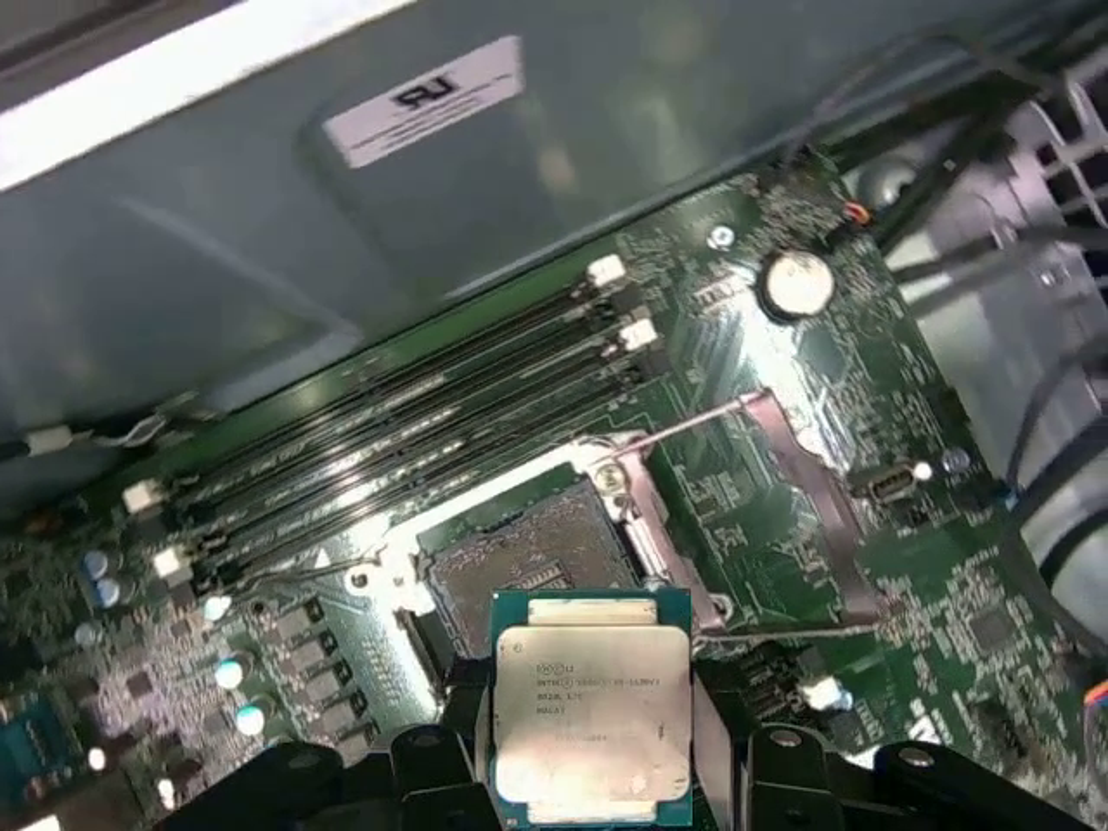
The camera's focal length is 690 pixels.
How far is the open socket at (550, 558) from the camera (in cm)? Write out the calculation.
Physical size ≈ 5.8 cm
Endpoints: (437, 612), (612, 529)
Size in the image = √((612 - 437)² + (612 - 529)²) = 194 px
Depth = focal length × physical size / size in the image = 690 × 5.8 / 194 = 20.6 cm
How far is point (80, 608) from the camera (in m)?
0.209
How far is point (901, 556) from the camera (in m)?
0.212
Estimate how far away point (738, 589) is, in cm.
21.1
